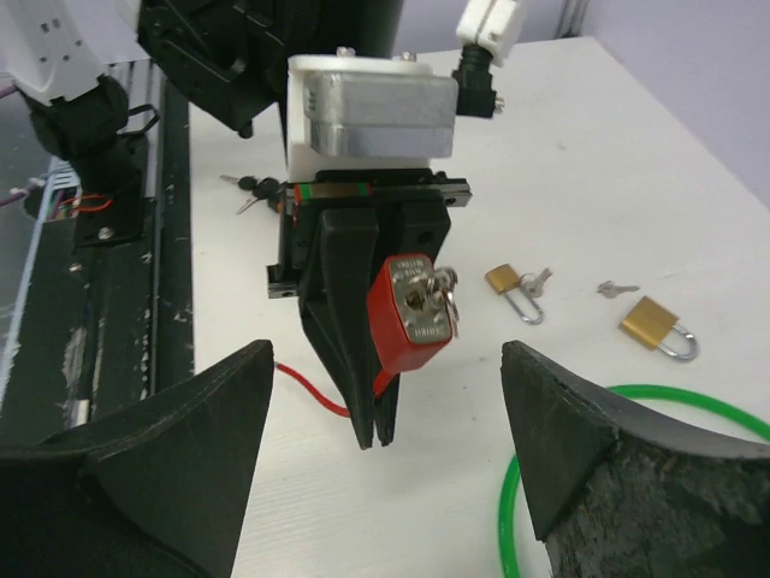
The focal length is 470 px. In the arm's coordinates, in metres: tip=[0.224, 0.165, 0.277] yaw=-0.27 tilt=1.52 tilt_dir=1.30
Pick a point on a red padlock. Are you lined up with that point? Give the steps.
Red padlock: pixel (410, 325)
Where the gripper would land, going straight down: (386, 364)
Error right in the image ≈ 0.008 m
Error up in the image ≈ 0.006 m
Image right, in the arm's axes = (cos(yaw), sin(yaw)) = (cos(-0.27), sin(-0.27)) = (0.964, -0.267)
Image up, in the arm's axes = (-sin(yaw), cos(yaw)) = (0.267, 0.964)
Move = error right × image right + error up × image up = 0.008 × (0.964, -0.267) + 0.006 × (0.267, 0.964) = (0.009, 0.004) m
Goal = tip + move = (0.224, 0.165) + (0.009, 0.004) = (0.233, 0.169) m
Length of the move = √(0.009² + 0.004²) = 0.010 m
Lined up (within 0.02 m)? 0.010 < 0.02, so yes
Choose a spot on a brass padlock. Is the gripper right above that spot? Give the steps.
Brass padlock: pixel (651, 322)
Where the gripper would land, going straight down: (386, 364)
Error right in the image ≈ 0.268 m
Error up in the image ≈ 0.185 m
Image right, in the arm's axes = (cos(yaw), sin(yaw)) = (cos(-0.27), sin(-0.27)) = (0.964, -0.267)
Image up, in the arm's axes = (-sin(yaw), cos(yaw)) = (0.267, 0.964)
Move = error right × image right + error up × image up = 0.268 × (0.964, -0.267) + 0.185 × (0.267, 0.964) = (0.308, 0.107) m
Goal = tip + move = (0.224, 0.165) + (0.308, 0.107) = (0.532, 0.272) m
Length of the move = √(0.308² + 0.107²) = 0.326 m
Lined up (within 0.02 m)? 0.326 ≥ 0.02, so no
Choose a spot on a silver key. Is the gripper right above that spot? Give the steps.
Silver key: pixel (608, 288)
Where the gripper would land, going straight down: (386, 364)
Error right in the image ≈ 0.243 m
Error up in the image ≈ 0.236 m
Image right, in the arm's axes = (cos(yaw), sin(yaw)) = (cos(-0.27), sin(-0.27)) = (0.964, -0.267)
Image up, in the arm's axes = (-sin(yaw), cos(yaw)) = (0.267, 0.964)
Move = error right × image right + error up × image up = 0.243 × (0.964, -0.267) + 0.236 × (0.267, 0.964) = (0.297, 0.163) m
Goal = tip + move = (0.224, 0.165) + (0.297, 0.163) = (0.521, 0.328) m
Length of the move = √(0.297² + 0.163²) = 0.339 m
Lined up (within 0.02 m)? 0.339 ≥ 0.02, so no
